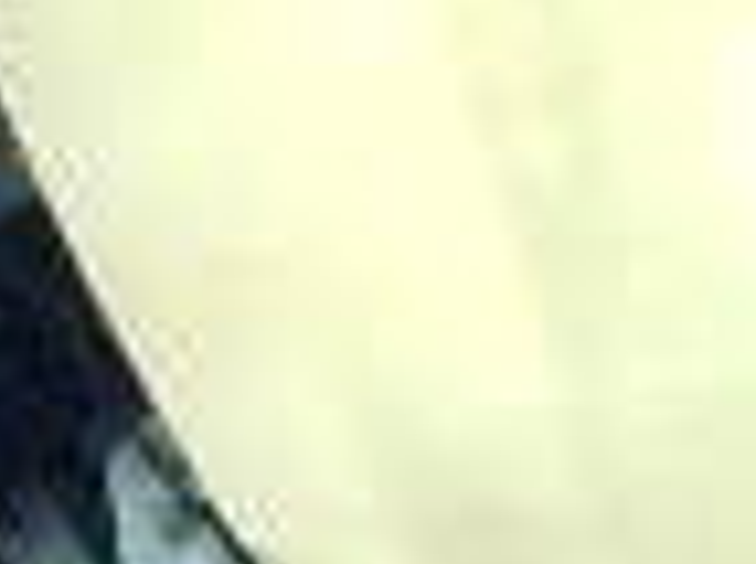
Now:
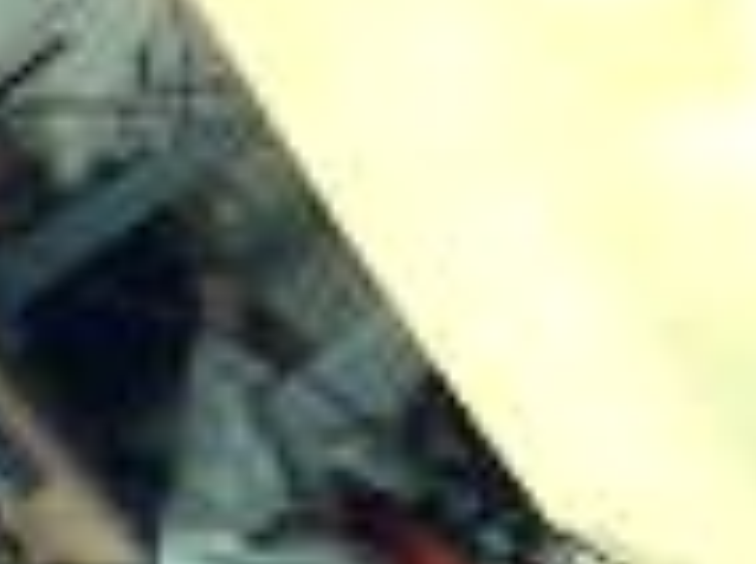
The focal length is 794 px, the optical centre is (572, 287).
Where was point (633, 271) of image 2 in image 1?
[191, 109]
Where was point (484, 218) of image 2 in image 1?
[69, 51]
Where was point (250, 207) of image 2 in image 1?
hidden
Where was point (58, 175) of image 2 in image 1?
hidden
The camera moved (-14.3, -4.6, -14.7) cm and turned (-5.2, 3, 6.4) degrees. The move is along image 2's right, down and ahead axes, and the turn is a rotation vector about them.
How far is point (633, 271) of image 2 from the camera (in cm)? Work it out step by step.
In image 1: (191, 109)
Lens distortion: too large to triangulate
Estimated depth ~ 33.5 cm
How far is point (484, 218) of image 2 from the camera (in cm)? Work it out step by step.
In image 1: (69, 51)
Lens distortion: too large to triangulate
Estimated depth ~ 35.8 cm
